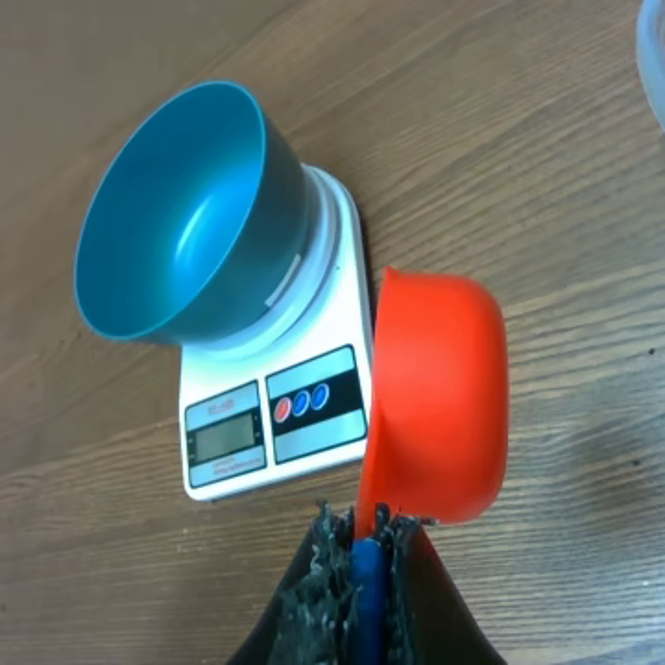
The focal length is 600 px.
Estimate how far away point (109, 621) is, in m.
0.41
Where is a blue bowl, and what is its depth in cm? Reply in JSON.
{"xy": [194, 229], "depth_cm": 42.9}
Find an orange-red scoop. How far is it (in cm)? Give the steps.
Pixel: (436, 449)
Endpoints: (427, 516), (452, 277)
Size in the image = sqrt((452 - 427)^2 + (516 - 277)^2) = 240 px
Actual size ≈ 5.3 cm
Distance = focal length * actual size / size in the image = 600 * 5.3 / 240 = 13.2 cm
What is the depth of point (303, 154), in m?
0.47
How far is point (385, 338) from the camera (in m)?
0.13
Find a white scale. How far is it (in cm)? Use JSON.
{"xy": [276, 381], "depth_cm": 37.0}
